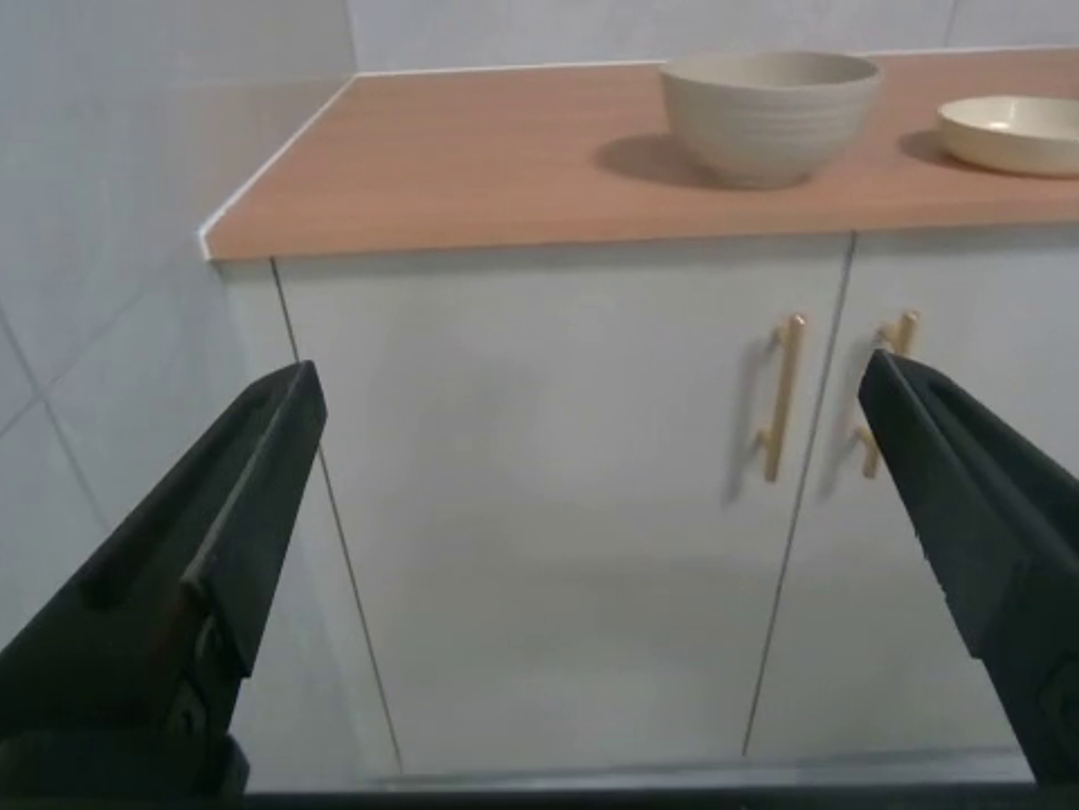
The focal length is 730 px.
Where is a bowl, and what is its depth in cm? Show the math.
Pixel: (769, 111)
Opposite edges: (668, 120), (864, 120)
Size in pixels = 864 − 668 = 196 px
Actual size ≈ 12.6 cm
Distance from the camera = focal length × actual size / size in pixels = 730 × 12.6 / 196 = 46.9 cm
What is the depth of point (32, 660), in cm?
7.0
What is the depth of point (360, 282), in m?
0.494
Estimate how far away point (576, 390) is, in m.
0.558
